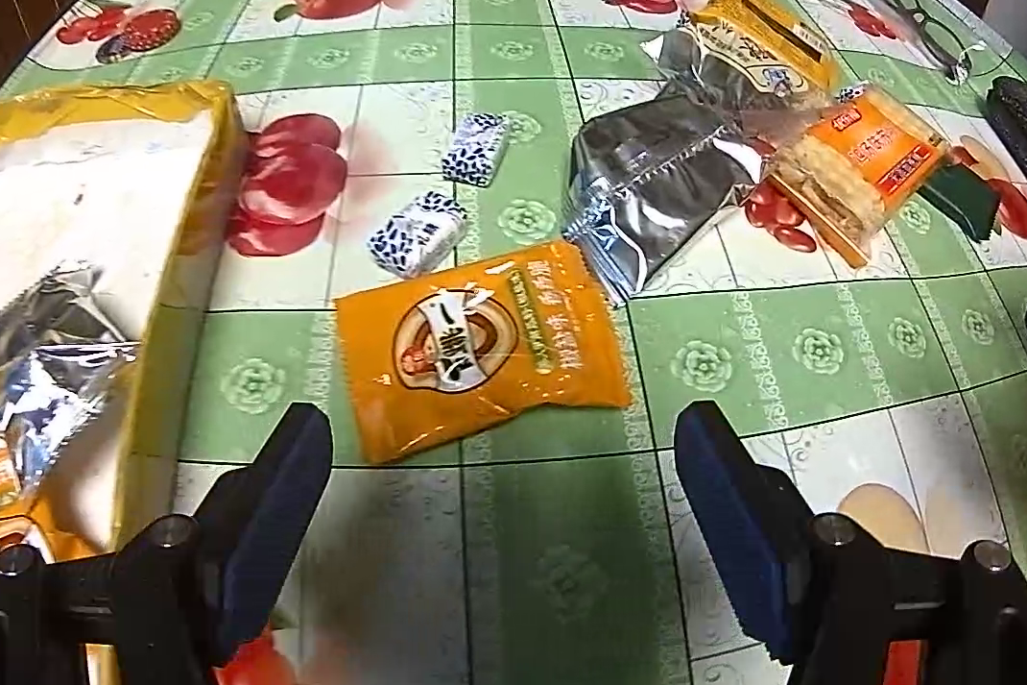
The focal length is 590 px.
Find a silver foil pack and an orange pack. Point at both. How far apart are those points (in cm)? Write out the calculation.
Silver foil pack: at (651, 169), depth ≈ 21.9 cm
Orange pack: at (453, 352), depth ≈ 18.3 cm
Difference in the image plane ≈ 9.6 cm
Depth difference = 21.9 - 18.3 = 3.6 cm
Total distance = √(difference in the image plane² + depth difference²) = √(9.6² + 3.6²) = 10.3 cm
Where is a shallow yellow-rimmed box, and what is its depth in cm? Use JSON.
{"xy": [37, 147], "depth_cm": 23.0}
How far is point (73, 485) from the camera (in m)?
0.146
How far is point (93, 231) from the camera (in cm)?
21.7
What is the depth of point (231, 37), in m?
0.320
